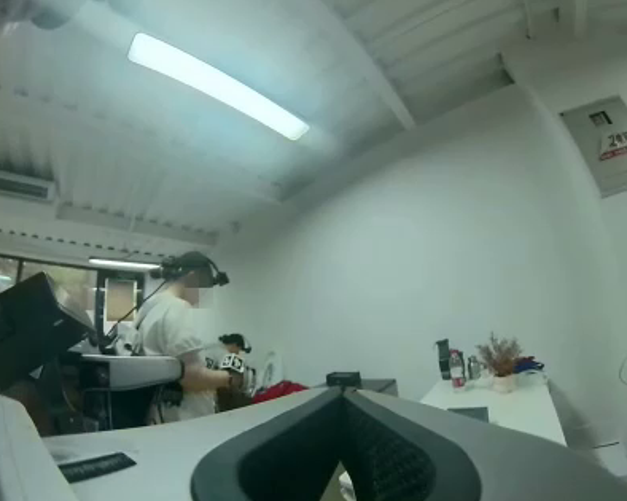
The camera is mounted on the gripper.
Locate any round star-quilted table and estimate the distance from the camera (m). not in frame
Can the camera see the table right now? yep
